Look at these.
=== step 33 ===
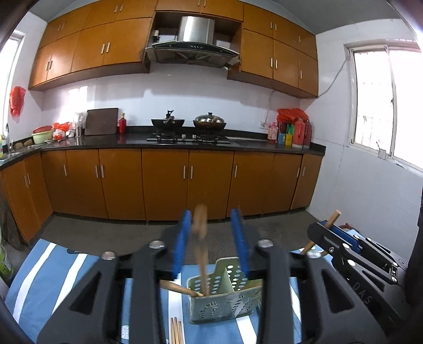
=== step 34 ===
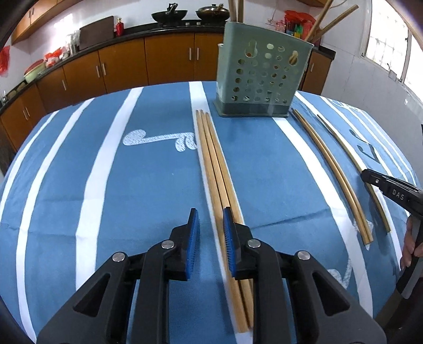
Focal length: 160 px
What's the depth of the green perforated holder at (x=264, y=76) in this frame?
approx. 0.19 m
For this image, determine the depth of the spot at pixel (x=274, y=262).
approx. 0.06 m
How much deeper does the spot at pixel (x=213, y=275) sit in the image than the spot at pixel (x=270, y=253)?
approx. 0.04 m
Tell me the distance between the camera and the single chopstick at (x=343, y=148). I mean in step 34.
approx. 0.22 m
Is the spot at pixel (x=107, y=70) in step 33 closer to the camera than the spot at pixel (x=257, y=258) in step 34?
no
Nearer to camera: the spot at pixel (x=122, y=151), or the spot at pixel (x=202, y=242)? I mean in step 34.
the spot at pixel (x=202, y=242)
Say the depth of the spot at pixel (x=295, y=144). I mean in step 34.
approx. 0.21 m
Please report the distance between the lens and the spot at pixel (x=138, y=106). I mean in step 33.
approx. 1.57 m
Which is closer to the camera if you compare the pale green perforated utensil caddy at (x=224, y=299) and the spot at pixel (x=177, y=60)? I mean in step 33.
the pale green perforated utensil caddy at (x=224, y=299)
